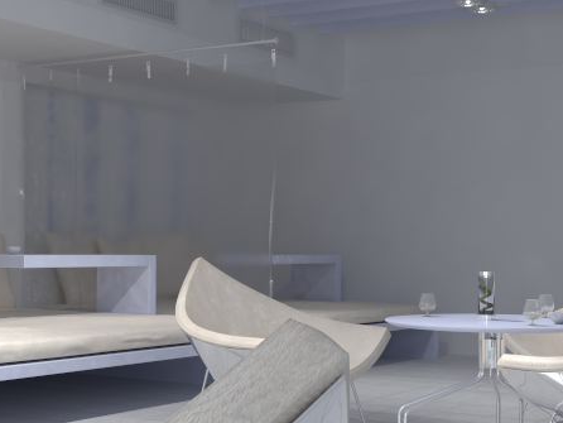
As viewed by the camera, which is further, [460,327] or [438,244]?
[438,244]

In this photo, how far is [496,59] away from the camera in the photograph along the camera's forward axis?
836 cm

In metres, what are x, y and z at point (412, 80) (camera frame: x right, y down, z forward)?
(1.02, -1.02, 8.74)

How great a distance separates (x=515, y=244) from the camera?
27.0ft

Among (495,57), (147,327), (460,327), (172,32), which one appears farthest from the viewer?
(495,57)

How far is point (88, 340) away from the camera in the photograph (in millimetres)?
5061

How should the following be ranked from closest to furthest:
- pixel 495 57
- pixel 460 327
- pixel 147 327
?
pixel 460 327, pixel 147 327, pixel 495 57

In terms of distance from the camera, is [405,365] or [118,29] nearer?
[118,29]

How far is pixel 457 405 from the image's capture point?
5.67 meters

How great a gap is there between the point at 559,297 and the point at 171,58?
3254 millimetres

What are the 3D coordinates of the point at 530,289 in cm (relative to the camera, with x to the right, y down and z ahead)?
(183, 57, 815)

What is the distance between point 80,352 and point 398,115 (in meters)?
4.42

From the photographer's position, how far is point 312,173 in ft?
30.2

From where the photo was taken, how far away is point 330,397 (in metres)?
0.71

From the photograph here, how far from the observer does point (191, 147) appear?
6659 mm

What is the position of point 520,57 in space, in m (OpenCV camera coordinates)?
(1.76, -1.13, 8.26)

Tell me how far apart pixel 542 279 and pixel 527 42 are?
1.74m

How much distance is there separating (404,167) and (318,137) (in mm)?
830

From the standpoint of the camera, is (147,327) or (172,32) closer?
(147,327)

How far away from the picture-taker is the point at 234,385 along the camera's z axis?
0.69 meters

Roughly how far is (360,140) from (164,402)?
12.4ft

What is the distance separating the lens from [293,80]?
27.6 feet

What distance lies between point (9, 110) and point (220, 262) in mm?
1901
